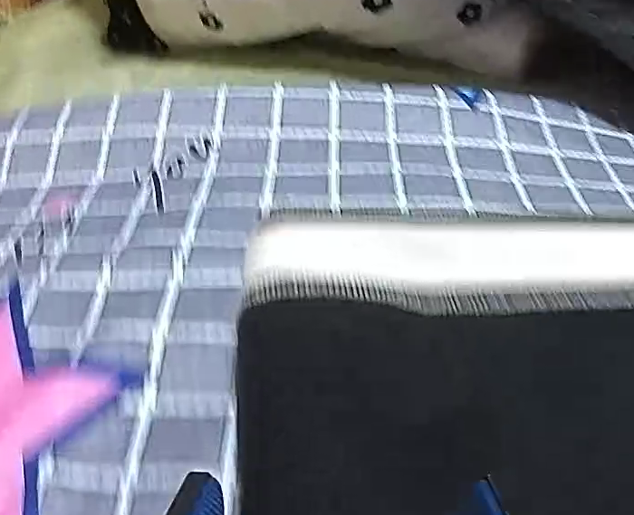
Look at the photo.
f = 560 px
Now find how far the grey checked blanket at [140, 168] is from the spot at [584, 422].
32.1 centimeters
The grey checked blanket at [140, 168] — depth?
37.5 centimeters
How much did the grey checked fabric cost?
The photo doesn't show what the fabric cost, so I can't tell.
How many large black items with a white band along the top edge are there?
There is one.
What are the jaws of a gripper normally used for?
Gripping and holding objects.
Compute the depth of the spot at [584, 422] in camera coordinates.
16.7 centimeters
